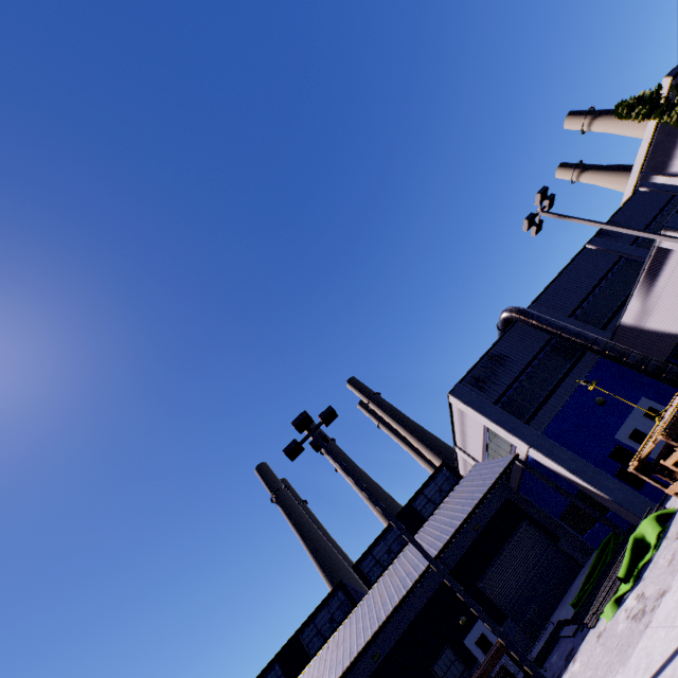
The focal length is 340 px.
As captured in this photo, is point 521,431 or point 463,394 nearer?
point 521,431

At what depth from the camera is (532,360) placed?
20.6 metres

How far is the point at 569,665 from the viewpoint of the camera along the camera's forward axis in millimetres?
12070

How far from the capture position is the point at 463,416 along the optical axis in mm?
21828

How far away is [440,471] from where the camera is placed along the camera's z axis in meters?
28.0

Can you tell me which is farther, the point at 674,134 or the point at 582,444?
the point at 674,134

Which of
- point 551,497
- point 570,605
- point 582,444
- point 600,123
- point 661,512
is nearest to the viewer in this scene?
point 661,512

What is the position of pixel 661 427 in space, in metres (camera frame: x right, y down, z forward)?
(9.96, 2.73, 10.47)

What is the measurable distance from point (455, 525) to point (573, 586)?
25.3 ft

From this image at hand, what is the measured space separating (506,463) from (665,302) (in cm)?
1091

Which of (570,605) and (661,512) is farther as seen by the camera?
(570,605)

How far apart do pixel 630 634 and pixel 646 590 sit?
164 cm

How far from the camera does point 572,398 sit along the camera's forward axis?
1855cm

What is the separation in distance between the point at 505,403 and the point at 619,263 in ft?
44.6

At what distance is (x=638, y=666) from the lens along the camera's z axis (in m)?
7.08

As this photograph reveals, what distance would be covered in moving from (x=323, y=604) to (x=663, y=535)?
21765 millimetres

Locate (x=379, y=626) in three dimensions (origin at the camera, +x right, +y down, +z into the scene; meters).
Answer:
(1.90, 13.39, 15.78)

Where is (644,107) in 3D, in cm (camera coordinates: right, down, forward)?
(2326, -1761, 2580)

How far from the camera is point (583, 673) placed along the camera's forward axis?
10.4 m

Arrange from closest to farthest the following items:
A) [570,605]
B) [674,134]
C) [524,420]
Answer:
[570,605] < [524,420] < [674,134]

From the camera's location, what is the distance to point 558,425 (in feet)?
58.7

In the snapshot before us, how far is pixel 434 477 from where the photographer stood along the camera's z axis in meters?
27.9

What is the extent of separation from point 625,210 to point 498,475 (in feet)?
76.4
